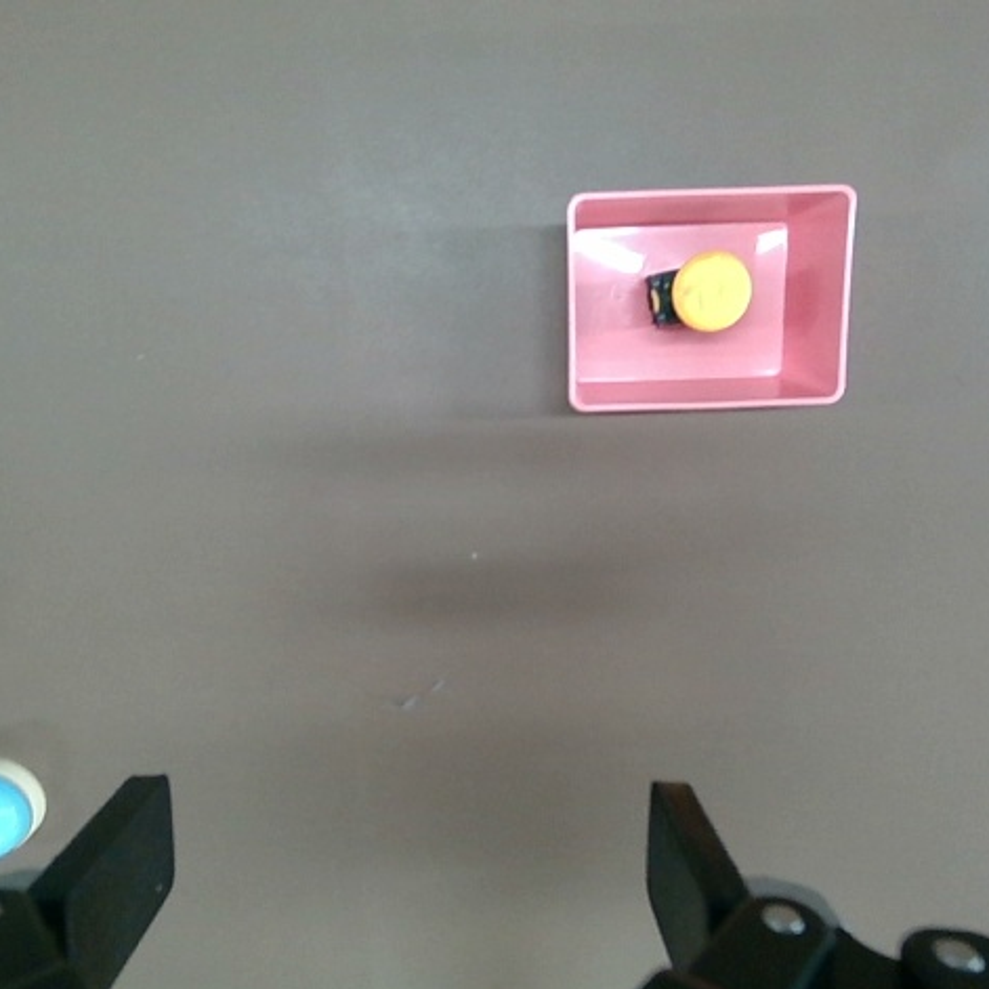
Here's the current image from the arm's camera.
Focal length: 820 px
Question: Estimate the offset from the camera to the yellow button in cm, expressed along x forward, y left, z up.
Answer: (40.0, -11.8, 10.8)

